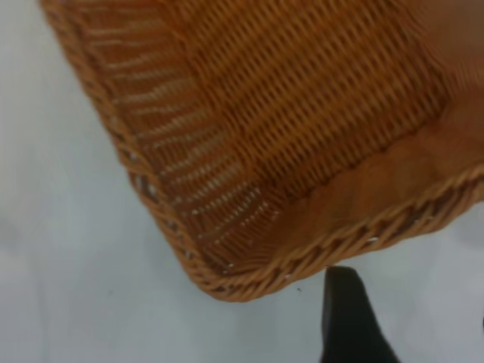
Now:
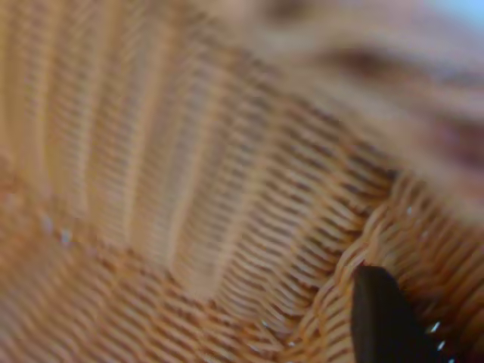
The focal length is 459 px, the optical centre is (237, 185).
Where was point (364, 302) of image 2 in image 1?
on the gripper
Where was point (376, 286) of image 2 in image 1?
on the gripper
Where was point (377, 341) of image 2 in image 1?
on the gripper
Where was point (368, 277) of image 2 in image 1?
on the gripper
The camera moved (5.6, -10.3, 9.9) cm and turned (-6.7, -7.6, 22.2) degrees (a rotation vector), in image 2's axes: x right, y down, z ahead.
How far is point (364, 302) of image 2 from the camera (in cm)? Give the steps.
Same point in image 1: it moves with the camera, so can't triangulate
Depth: about 10.9 cm
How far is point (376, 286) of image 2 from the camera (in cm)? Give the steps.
Same point in image 1: it moves with the camera, so can't triangulate
Depth: about 11.0 cm
